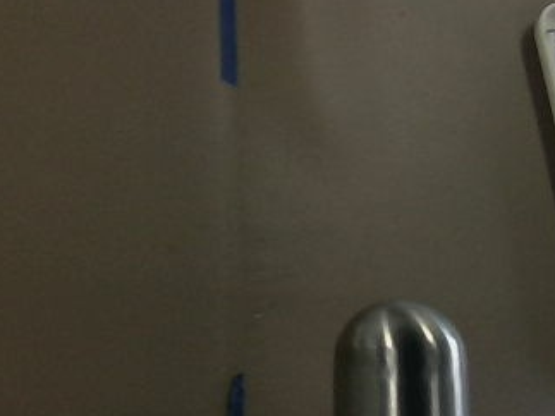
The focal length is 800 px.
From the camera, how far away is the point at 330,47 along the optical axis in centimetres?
48.6

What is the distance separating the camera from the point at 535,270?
18.71 inches

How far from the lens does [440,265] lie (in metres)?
0.45

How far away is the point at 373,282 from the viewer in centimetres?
43.5

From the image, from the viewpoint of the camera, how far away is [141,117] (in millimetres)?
427

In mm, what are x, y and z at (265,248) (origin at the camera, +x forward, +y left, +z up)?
(422, 6, -21)

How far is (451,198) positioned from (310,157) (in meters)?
0.09

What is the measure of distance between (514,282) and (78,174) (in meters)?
0.25

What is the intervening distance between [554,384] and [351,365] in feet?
1.14

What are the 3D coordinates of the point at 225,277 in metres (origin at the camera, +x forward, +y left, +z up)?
(0.408, 0.026, -0.035)

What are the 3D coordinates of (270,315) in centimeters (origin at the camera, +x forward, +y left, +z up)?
(40.8, 0.3, -5.4)

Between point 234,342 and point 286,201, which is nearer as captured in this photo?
point 234,342

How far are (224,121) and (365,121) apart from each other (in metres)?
0.09

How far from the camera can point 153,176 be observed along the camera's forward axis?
0.42m

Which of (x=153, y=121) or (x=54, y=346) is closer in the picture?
(x=54, y=346)

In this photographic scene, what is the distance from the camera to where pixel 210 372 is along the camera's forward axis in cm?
38.7

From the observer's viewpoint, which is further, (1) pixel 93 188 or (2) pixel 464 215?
(2) pixel 464 215

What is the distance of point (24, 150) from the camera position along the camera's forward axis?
15.74 inches

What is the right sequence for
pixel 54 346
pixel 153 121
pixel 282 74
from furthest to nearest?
pixel 282 74, pixel 153 121, pixel 54 346

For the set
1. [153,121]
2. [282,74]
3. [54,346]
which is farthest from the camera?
[282,74]

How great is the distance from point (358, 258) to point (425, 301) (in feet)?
0.15

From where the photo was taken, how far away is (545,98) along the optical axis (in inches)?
21.01

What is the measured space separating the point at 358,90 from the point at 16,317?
233 millimetres
